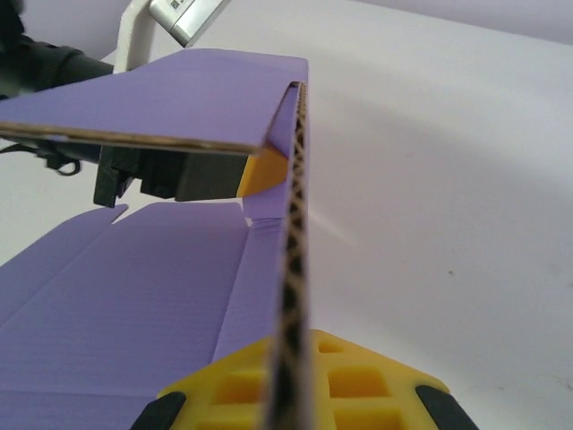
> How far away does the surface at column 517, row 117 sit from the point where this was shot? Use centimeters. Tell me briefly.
Roughly 36.0 cm from the viewpoint.
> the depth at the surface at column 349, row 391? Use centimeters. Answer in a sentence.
I'd estimate 7.3 cm.
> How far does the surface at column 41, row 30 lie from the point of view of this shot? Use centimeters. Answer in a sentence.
Its depth is about 56.5 cm.
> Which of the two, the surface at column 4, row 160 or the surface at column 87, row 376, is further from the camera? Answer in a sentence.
That's the surface at column 4, row 160.
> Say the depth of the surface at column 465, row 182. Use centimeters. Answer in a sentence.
It's about 33.2 cm away.
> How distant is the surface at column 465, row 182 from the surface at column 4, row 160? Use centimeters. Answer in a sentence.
I'd say 60.7 cm.
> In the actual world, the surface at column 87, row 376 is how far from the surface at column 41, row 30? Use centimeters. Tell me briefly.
Around 59.8 cm.
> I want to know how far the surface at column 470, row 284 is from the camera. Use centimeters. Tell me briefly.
Roughly 28.1 cm from the viewpoint.
